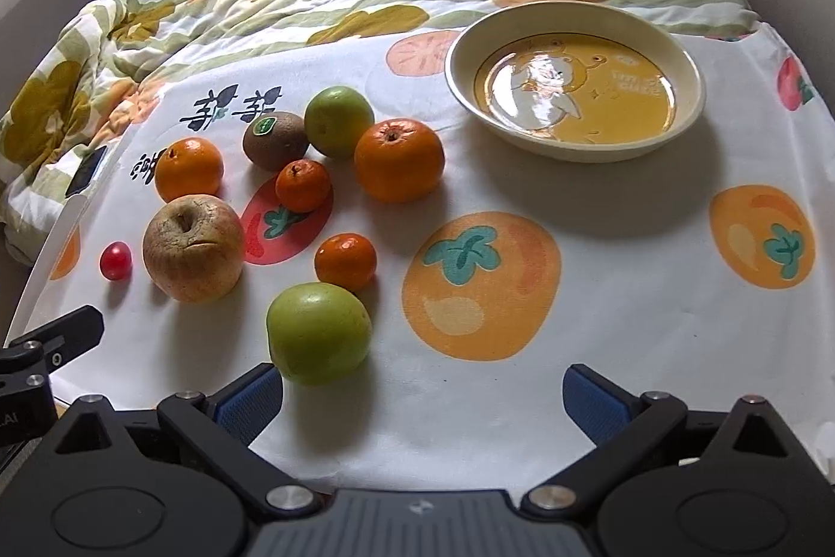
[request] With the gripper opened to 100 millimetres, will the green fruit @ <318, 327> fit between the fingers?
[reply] yes
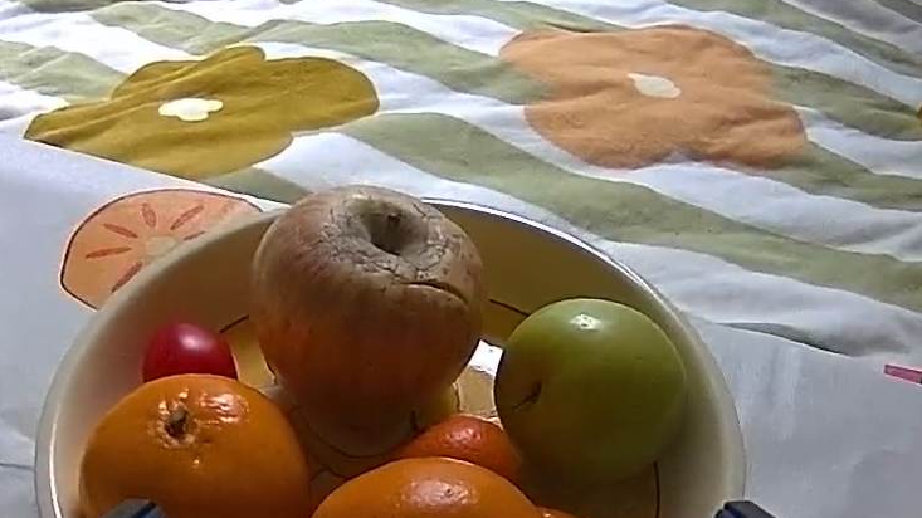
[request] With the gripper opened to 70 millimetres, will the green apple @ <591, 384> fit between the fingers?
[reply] yes
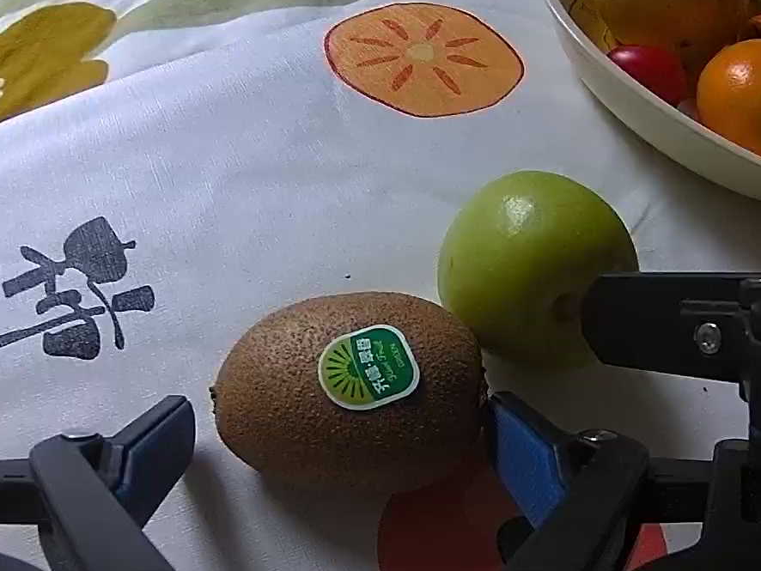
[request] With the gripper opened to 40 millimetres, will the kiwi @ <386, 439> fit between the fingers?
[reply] no
